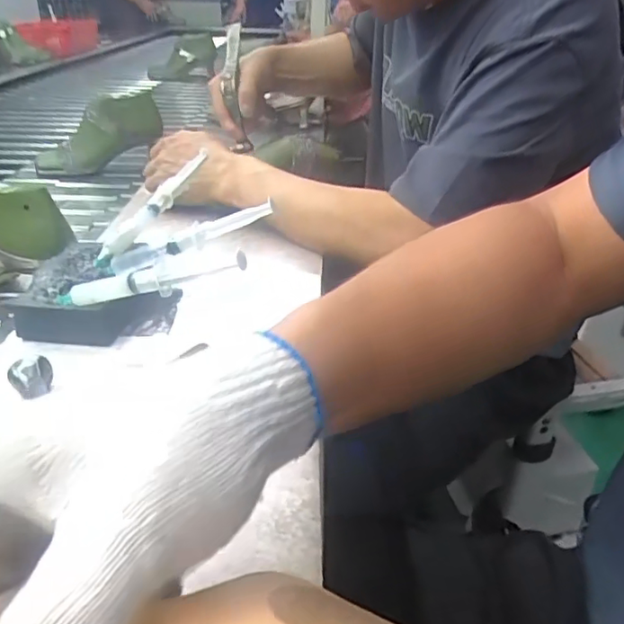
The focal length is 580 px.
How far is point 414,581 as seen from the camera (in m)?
0.438

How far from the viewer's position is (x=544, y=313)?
348 mm

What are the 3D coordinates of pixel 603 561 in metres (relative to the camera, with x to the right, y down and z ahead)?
(0.176, 0.151, 0.348)

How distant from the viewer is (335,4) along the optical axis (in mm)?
2336

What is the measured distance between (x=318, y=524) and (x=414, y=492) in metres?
0.437

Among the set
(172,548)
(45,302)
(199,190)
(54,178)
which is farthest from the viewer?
(54,178)

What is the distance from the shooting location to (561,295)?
0.347m

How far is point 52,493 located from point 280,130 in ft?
3.807

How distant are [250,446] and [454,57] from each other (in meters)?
0.566

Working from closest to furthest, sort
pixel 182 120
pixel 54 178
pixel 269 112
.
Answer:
1. pixel 269 112
2. pixel 54 178
3. pixel 182 120

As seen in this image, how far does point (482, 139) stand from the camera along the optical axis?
557 mm

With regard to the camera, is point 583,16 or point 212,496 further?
point 583,16

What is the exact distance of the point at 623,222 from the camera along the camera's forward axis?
0.294 metres

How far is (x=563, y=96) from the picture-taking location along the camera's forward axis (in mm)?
549

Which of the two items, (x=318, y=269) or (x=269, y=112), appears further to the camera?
(x=269, y=112)

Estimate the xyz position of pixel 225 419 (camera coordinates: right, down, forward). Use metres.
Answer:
(-0.030, 0.037, 0.201)

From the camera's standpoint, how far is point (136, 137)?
106.9 cm

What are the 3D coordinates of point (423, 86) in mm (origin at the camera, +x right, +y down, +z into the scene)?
(129, -262, 679)

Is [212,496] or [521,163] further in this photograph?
[521,163]

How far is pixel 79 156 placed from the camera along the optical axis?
1.041 metres

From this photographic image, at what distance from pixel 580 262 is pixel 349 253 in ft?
1.009

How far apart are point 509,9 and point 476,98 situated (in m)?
0.084

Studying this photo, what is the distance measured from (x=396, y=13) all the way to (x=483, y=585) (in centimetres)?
56.0
